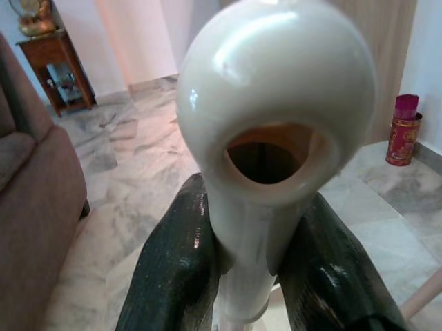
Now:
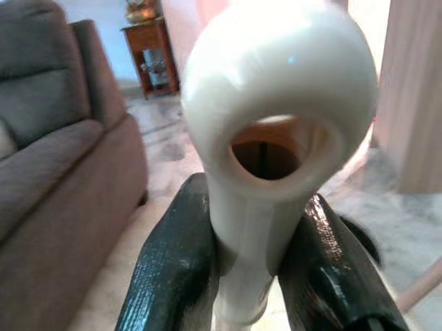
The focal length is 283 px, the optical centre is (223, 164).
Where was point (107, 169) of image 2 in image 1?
[47, 180]
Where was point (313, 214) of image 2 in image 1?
on the gripper
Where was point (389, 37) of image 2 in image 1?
hidden
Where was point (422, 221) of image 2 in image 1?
hidden
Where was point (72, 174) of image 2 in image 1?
[11, 189]
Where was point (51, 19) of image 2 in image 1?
out of view
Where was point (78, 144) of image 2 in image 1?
[12, 157]
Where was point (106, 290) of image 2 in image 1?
[67, 303]
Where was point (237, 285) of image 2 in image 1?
on the gripper
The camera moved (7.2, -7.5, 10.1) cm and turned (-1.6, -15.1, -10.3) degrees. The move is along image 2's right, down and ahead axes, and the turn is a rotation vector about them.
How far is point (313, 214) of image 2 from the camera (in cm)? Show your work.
In image 1: it moves with the camera, so can't triangulate
Depth ≈ 6.8 cm
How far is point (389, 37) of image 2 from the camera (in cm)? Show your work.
In image 1: hidden, so can't triangulate
Depth ≈ 112.8 cm
